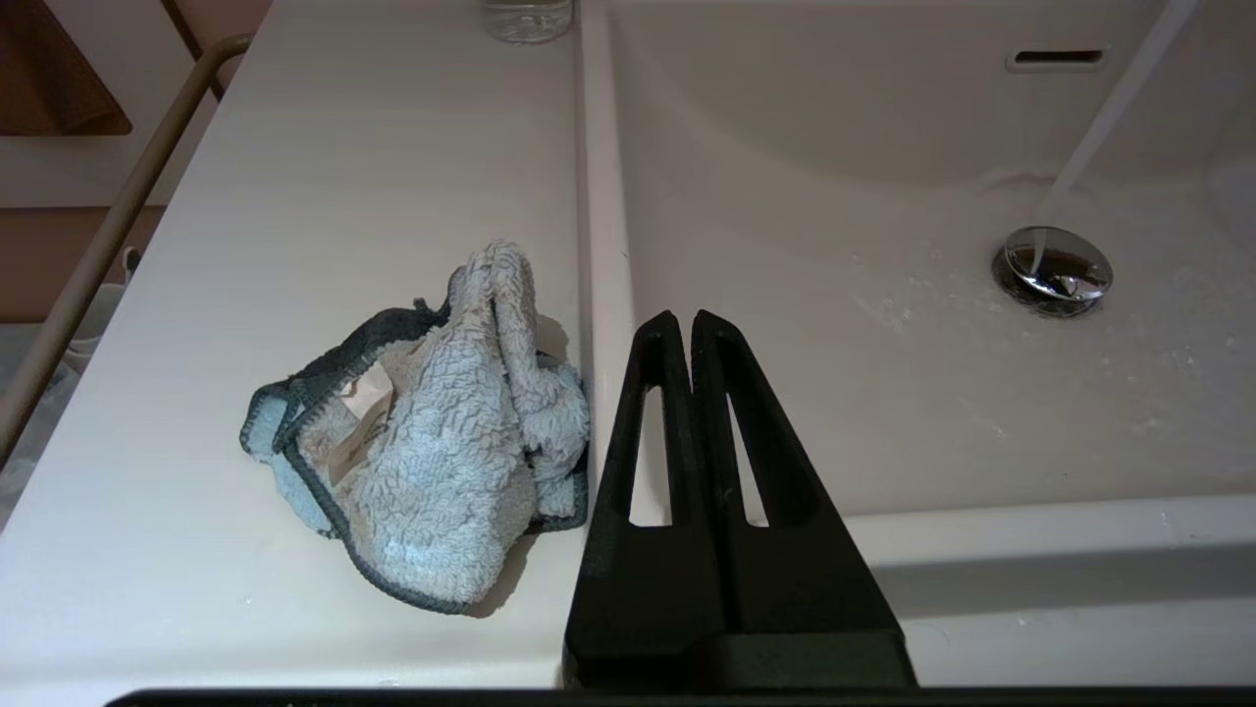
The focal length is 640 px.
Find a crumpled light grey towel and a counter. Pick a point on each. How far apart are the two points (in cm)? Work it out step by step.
Crumpled light grey towel: at (432, 431), depth ≈ 19.1 cm
Counter: at (344, 176), depth ≈ 37.9 cm
Offset in the image plane ≈ 17.2 cm
Depth offset = 37.9 - 19.1 = 18.8 cm
Distance = sqrt(offset in the image plane^2 + depth offset^2) = sqrt(17.2^2 + 18.8^2) = 25.5 cm
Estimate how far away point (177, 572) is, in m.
0.235
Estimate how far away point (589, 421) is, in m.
0.226
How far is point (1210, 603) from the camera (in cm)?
24.1
